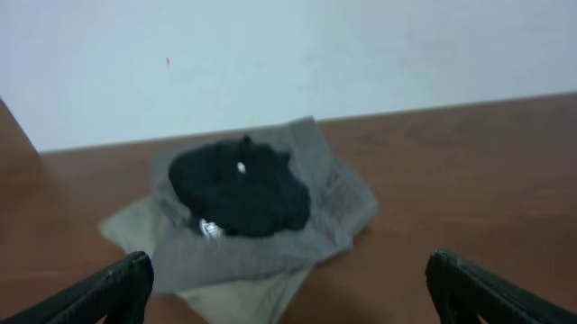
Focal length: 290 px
| object width the black garment @ (249, 197) | 13.4 cm |
